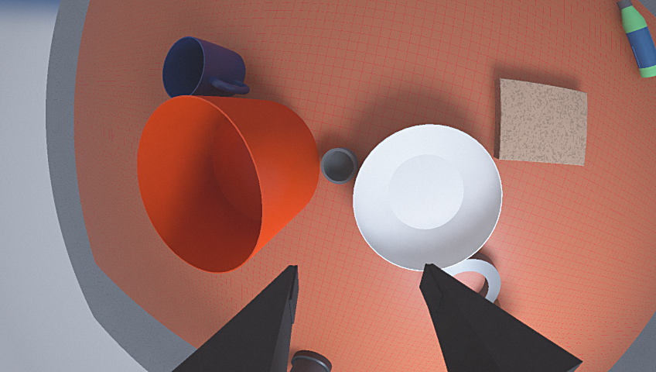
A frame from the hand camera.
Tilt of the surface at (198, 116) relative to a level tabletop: 90°
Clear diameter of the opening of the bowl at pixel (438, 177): 6.9 inches
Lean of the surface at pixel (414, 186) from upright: 90°
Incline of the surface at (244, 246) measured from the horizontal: 90°
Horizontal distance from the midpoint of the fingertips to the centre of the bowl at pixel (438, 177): 2.1 inches
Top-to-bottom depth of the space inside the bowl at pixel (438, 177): 1.8 inches
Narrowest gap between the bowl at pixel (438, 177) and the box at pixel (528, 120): 0.9 inches
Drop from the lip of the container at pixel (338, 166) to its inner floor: 0.9 inches
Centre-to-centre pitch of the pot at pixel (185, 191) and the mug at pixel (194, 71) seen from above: 6.1 inches
